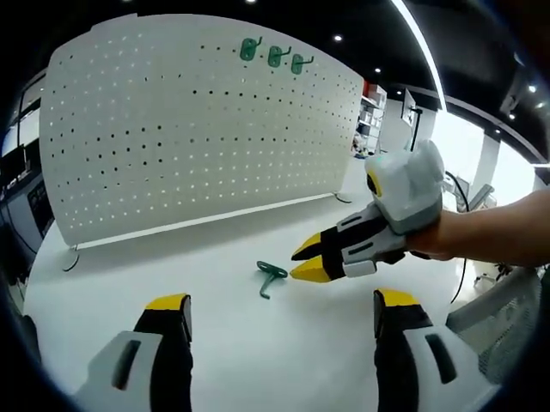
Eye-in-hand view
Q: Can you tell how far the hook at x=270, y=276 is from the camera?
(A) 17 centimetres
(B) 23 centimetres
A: B
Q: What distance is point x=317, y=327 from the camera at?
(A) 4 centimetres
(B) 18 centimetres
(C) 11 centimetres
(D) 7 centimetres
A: B
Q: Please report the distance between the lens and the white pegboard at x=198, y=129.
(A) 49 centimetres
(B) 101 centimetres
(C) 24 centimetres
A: C
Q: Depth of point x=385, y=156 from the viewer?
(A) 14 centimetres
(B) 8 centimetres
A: A
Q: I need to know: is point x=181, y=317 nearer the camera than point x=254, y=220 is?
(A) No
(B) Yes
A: B
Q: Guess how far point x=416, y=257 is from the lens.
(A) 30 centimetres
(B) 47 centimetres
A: A
